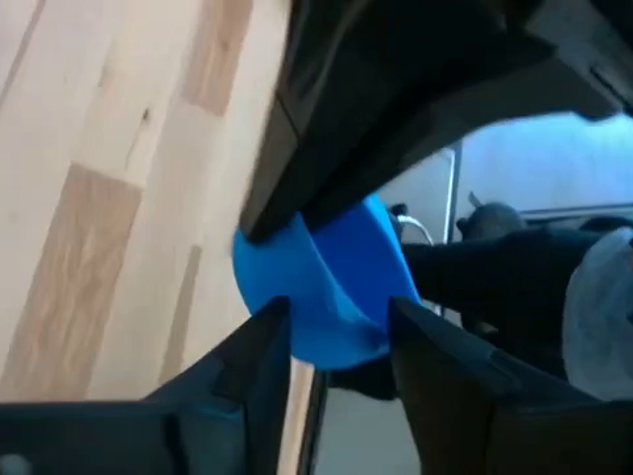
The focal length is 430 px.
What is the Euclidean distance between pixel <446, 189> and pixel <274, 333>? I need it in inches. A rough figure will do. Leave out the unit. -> 81
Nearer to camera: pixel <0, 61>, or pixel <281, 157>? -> pixel <281, 157>
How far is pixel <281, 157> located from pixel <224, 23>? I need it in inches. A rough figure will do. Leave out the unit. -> 11
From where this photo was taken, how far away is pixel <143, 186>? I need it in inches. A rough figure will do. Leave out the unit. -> 11
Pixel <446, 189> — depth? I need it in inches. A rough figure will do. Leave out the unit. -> 80
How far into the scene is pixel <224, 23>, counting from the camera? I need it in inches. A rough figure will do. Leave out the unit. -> 13
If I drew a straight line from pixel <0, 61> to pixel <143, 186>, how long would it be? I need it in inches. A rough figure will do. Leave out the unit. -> 4
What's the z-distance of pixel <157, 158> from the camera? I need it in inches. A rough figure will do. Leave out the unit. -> 11
